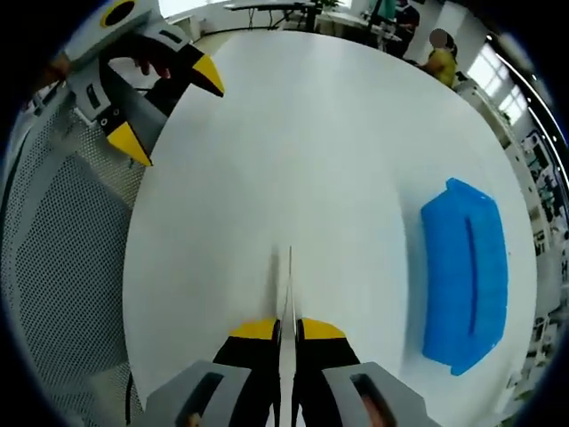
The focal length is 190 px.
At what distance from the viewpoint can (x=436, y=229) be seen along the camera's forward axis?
0.424 ft

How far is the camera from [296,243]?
0.455 ft

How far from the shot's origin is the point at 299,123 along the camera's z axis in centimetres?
17.7

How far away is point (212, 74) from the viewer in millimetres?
119

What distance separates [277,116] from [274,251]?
14.4 cm

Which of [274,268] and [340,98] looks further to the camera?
[340,98]

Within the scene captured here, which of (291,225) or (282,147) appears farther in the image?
(282,147)

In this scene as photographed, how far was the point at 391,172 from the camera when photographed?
168 mm

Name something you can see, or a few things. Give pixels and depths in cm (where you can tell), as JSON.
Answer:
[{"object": "tweezers", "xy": [289, 285], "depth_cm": 12.9}, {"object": "blue container", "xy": [462, 277]}, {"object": "bare white bench", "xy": [293, 151], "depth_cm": 16.4}]

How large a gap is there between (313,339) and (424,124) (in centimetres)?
33.5

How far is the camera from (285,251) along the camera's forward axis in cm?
13.6

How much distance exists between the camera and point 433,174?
0.177 metres

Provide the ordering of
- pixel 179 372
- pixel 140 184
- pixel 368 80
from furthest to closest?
pixel 368 80, pixel 140 184, pixel 179 372

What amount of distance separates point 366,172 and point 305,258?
0.103 m

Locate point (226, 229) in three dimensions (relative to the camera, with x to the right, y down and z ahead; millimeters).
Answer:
(-46, 2, 138)

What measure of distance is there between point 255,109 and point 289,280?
18.1 cm

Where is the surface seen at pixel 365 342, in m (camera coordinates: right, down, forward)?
(0.062, 0.090, 0.119)

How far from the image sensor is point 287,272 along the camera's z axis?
132 mm
